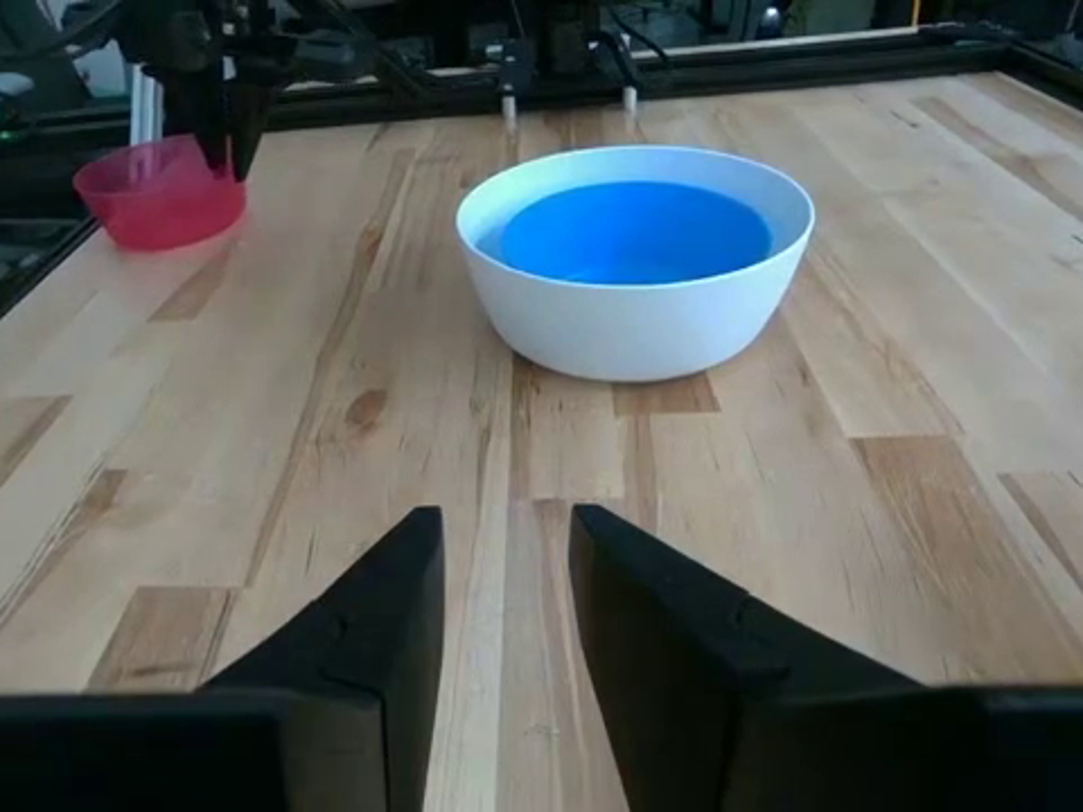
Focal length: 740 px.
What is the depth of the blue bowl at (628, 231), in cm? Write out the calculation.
True size ≈ 13.0 cm
Edges: (493, 241), (765, 226)
Size in pixels = √((765 - 493)² + (241 - 226)²) = 272 px
Depth = focal length × true size / size in pixels = 740 × 13.0 / 272 = 35.4 cm
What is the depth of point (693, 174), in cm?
37.8
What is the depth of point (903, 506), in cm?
25.7
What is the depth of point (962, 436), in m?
0.281
